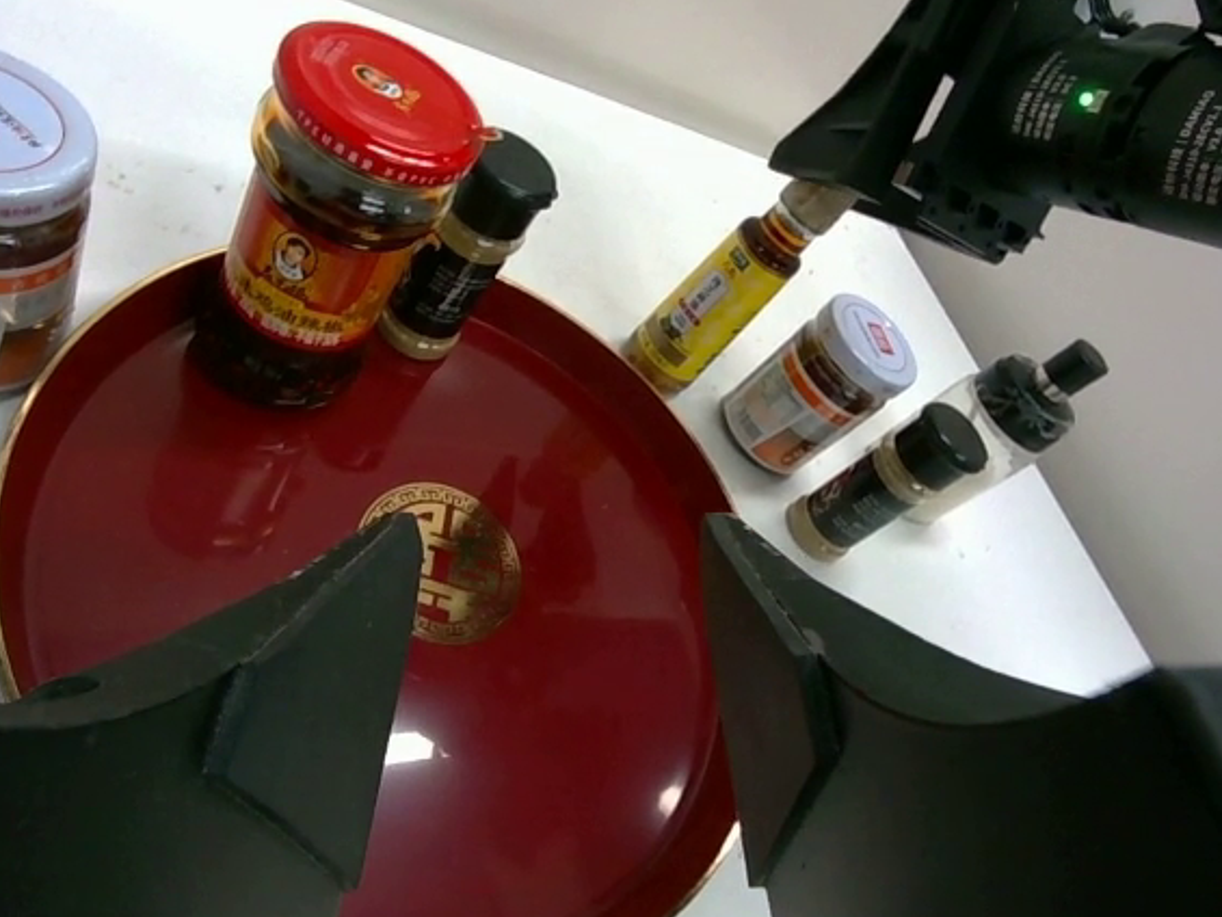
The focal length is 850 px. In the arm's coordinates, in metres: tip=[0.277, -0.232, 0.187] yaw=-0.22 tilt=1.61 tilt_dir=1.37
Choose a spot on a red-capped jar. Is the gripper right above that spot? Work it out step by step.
Red-capped jar: at (366, 133)
Where the gripper would land: (275, 804)
Gap right in the image ≈ -0.050 m (measured in the arm's xy plane; from this camera angle, the point appears right of the landing spot)
Gap up in the image ≈ 0.136 m
Image right, in the arm's axes = (cos(yaw), sin(yaw)) = (cos(-0.22), sin(-0.22)) = (0.976, -0.218)
Image up, in the arm's axes = (-sin(yaw), cos(yaw)) = (0.218, 0.976)
Move = gap right × image right + gap up × image up = -0.050 × (0.976, -0.218) + 0.136 × (0.218, 0.976) = (-0.019, 0.144) m
New position = tip + move = (0.277, -0.232) + (-0.019, 0.144) = (0.258, -0.088) m
Distance to move = √((-0.019)² + 0.144²) = 0.145 m
Lined up (within 0.02 m)? 0.145 ≥ 0.02, so no
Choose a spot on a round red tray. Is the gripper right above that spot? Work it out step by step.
Round red tray: at (559, 799)
Where the gripper would land: (275, 804)
Gap right in the image ≈ 0.099 m
Gap up in the image ≈ 0.018 m
Image right, in the arm's axes = (cos(yaw), sin(yaw)) = (cos(-0.22), sin(-0.22)) = (0.976, -0.218)
Image up, in the arm's axes = (-sin(yaw), cos(yaw)) = (0.218, 0.976)
Move = gap right × image right + gap up × image up = 0.099 × (0.976, -0.218) + 0.018 × (0.218, 0.976) = (0.101, -0.004) m
New position = tip + move = (0.277, -0.232) + (0.101, -0.004) = (0.378, -0.236) m
Distance to move = √(0.101² + (-0.004)²) = 0.101 m
Lined up (within 0.02 m)? 0.101 ≥ 0.02, so no
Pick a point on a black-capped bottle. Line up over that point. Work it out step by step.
Black-capped bottle: at (509, 187)
Where the gripper would land: (275, 804)
Gap right in the image ≈ 0.008 m
Gap up in the image ≈ 0.195 m
Image right, in the arm's axes = (cos(yaw), sin(yaw)) = (cos(-0.22), sin(-0.22)) = (0.976, -0.218)
Image up, in the arm's axes = (-sin(yaw), cos(yaw)) = (0.218, 0.976)
Move = gap right × image right + gap up × image up = 0.008 × (0.976, -0.218) + 0.195 × (0.218, 0.976) = (0.050, 0.189) m
New position = tip + move = (0.277, -0.232) + (0.050, 0.189) = (0.327, -0.043) m
Distance to move = √(0.050² + 0.189²) = 0.196 m
Lined up already (within 0.02 m)? 0.196 ≥ 0.02, so no
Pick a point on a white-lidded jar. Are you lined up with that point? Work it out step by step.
White-lidded jar: at (1, 139)
Where the gripper would land: (275, 804)
Gap right in the image ≈ -0.134 m
Gap up in the image ≈ 0.125 m
Image right, in the arm's axes = (cos(yaw), sin(yaw)) = (cos(-0.22), sin(-0.22)) = (0.976, -0.218)
Image up, in the arm's axes = (-sin(yaw), cos(yaw)) = (0.218, 0.976)
Move = gap right × image right + gap up × image up = -0.134 × (0.976, -0.218) + 0.125 × (0.218, 0.976) = (-0.104, 0.151) m
New position = tip + move = (0.277, -0.232) + (-0.104, 0.151) = (0.173, -0.081) m
Distance to move = √((-0.104)² + 0.151²) = 0.183 m
Lined up (within 0.02 m)? 0.183 ≥ 0.02, so no
